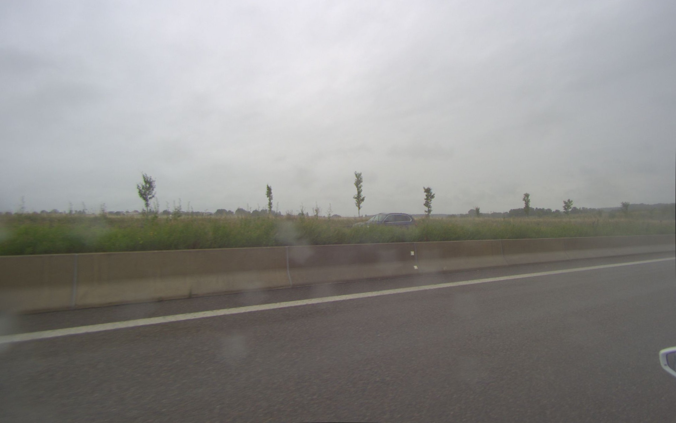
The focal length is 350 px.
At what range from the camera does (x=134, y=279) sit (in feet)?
18.7

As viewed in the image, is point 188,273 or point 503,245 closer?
point 188,273

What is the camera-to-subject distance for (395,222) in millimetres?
10493

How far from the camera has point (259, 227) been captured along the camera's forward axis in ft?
25.4

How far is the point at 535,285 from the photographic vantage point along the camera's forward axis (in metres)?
7.45

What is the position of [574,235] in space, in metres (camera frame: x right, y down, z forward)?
(8.77, 0.78, 13.03)

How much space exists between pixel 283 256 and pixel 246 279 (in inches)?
33.9

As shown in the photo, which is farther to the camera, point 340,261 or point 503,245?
point 503,245

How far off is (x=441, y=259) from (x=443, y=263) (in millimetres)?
116

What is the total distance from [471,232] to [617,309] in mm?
5261

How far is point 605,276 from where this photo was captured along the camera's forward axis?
28.3ft

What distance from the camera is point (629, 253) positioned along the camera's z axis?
13861 mm

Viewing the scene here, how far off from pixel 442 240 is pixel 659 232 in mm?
14608

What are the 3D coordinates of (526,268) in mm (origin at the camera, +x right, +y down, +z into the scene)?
(5208, 1450, 9726)

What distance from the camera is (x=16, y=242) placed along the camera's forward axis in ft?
17.2

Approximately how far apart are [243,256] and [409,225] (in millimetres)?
5033

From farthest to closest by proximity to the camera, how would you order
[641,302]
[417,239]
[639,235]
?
[639,235], [417,239], [641,302]

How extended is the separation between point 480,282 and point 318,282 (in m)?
3.61

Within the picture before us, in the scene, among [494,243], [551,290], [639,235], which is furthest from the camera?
[639,235]

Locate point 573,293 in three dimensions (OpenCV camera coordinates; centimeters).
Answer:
(457, 150, 682)

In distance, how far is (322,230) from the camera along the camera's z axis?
26.3 ft

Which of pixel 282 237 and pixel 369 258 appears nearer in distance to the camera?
pixel 282 237

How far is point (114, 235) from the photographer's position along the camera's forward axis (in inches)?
235
